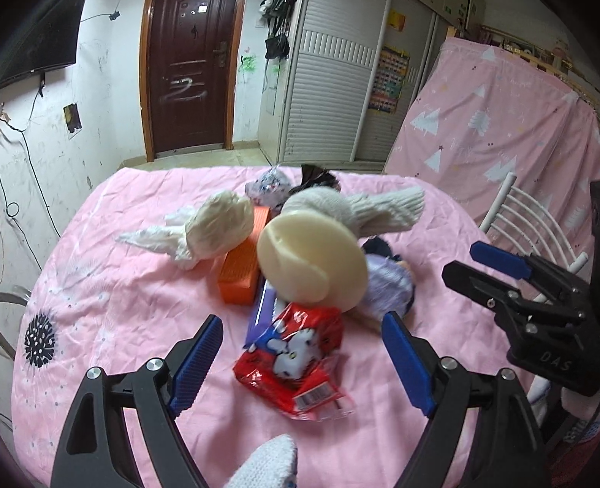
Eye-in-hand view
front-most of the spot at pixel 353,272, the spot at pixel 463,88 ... the spot at pixel 353,272
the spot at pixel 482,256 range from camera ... 153 mm
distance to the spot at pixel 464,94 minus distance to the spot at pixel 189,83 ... -628 mm
